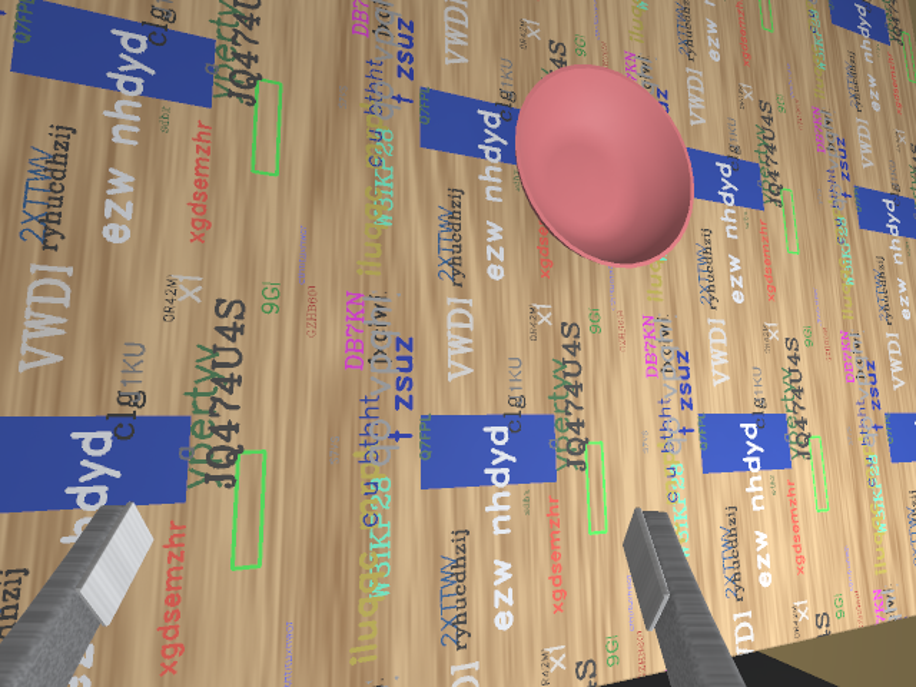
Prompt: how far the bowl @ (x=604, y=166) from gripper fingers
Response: approx 36.7 centimetres

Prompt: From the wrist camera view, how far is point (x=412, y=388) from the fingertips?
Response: The fingertips are 21.7 centimetres from point (x=412, y=388).

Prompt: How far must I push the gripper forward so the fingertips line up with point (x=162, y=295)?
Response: Point (x=162, y=295): 17.8 centimetres.

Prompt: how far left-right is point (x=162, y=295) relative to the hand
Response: For point (x=162, y=295): 14.6 centimetres to the left.

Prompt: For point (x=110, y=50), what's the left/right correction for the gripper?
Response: 18.0 centimetres to the left.

